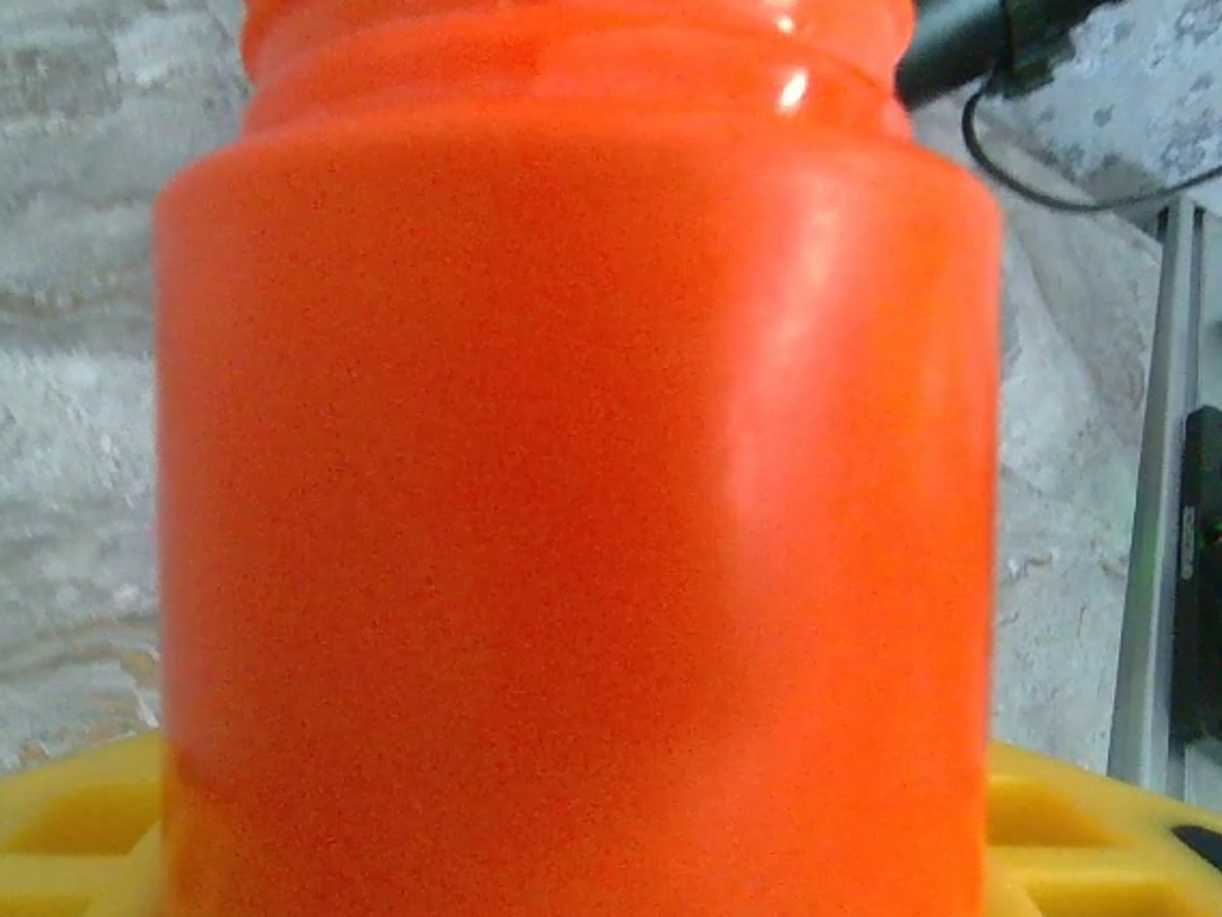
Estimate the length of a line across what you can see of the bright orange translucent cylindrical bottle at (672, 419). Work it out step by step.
Actual span ≈ 5.3 cm
Endpoints: (162, 419), (992, 419)
Span in pixels = 992 − 162 = 830 px
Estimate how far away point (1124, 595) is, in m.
0.361
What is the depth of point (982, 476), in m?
0.053
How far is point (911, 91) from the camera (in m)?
0.181
